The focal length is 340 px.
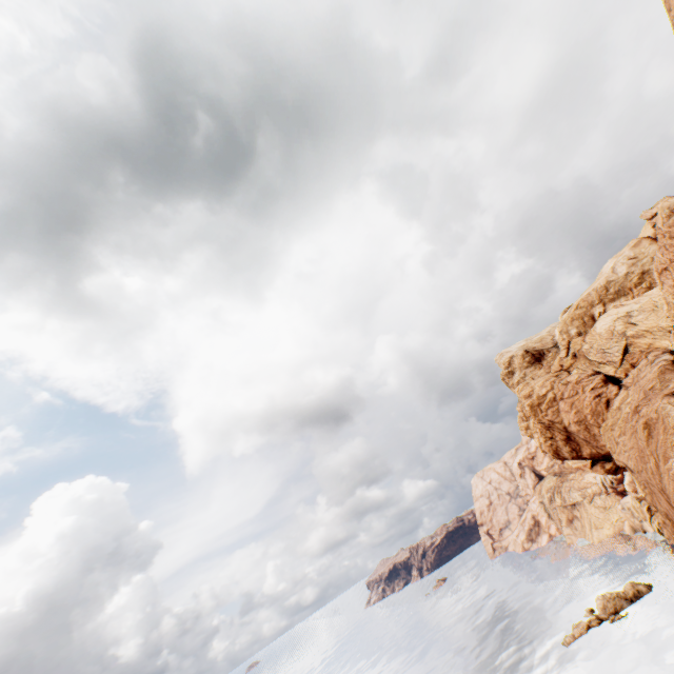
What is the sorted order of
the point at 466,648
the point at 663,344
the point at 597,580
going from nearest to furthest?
1. the point at 663,344
2. the point at 597,580
3. the point at 466,648

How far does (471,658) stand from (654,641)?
132 feet

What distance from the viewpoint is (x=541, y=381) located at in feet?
189

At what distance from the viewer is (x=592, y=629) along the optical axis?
181 ft

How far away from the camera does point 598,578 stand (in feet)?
225

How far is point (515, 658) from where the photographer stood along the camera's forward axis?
200 ft

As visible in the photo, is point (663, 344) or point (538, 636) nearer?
point (663, 344)

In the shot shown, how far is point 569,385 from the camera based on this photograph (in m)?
50.9

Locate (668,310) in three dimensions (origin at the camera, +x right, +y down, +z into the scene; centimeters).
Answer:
(4134, -335, 4206)

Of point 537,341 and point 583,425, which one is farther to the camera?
point 537,341

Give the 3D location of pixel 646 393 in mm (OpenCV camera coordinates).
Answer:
(16896, 3080, 18422)

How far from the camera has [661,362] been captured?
17953 mm

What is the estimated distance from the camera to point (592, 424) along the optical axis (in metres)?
47.3

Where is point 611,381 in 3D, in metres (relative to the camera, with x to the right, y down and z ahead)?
(37.88, 6.18, 46.53)

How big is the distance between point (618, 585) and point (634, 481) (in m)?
24.3

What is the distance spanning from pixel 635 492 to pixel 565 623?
34533 millimetres

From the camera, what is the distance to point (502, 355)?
73.6 metres

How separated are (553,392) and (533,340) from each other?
63.1 feet

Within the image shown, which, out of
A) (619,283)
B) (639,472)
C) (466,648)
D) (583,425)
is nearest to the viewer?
(639,472)

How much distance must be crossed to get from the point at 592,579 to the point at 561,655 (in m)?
23.3

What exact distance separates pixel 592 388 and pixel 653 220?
2596 cm

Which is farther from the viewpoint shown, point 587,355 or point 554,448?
point 554,448

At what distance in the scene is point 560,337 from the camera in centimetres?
6009
